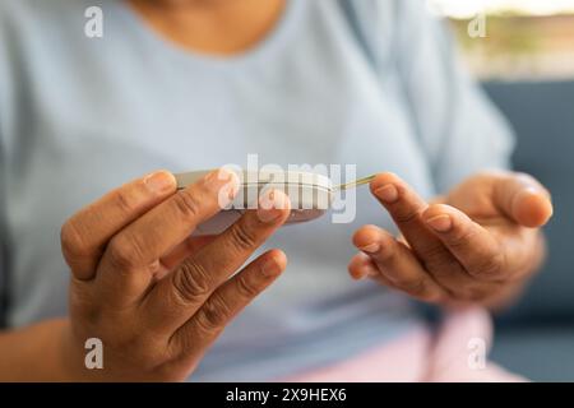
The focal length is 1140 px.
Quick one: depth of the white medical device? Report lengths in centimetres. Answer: 60.9 centimetres, roughly.
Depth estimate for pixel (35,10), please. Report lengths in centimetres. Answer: It's about 85.2 centimetres away.
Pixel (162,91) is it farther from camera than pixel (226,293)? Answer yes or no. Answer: yes
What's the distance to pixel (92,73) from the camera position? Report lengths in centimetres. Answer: Somewhere near 85.2 centimetres.
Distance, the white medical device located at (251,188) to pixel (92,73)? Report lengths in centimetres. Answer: About 28.7 centimetres apart.
